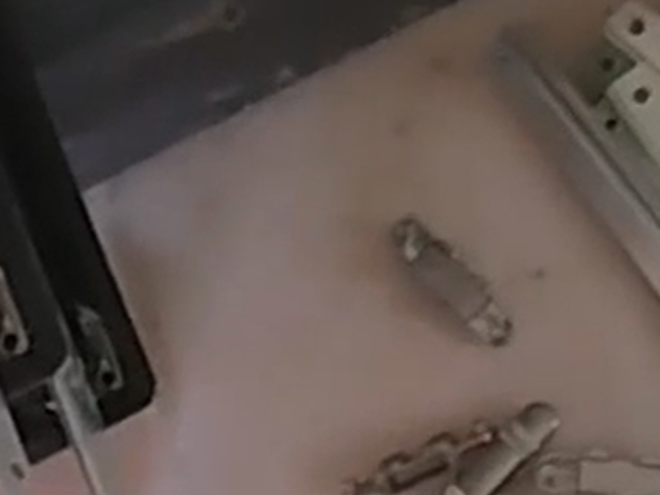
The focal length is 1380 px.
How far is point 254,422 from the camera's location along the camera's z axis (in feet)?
1.722

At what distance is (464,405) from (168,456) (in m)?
0.114

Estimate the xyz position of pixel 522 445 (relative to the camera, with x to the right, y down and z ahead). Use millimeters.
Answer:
(69, 71, 491)

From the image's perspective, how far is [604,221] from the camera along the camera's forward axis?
1.648 feet

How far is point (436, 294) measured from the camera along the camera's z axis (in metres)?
0.518

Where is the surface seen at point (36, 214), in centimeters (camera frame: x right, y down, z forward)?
(-9.3, -1.0, 45.3)

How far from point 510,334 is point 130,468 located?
153mm

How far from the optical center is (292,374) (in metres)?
0.526

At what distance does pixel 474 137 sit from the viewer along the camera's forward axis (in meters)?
0.523

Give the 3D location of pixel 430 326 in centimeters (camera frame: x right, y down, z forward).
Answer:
(3.8, 3.0, 51.8)

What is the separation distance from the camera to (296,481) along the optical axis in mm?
515

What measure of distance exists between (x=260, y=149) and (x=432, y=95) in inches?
2.84

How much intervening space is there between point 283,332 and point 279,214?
0.046 m

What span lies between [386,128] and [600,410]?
136mm

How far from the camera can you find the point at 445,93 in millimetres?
530

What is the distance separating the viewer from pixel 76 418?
42.2cm

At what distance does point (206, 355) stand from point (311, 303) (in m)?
0.045

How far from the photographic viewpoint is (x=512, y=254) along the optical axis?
513mm
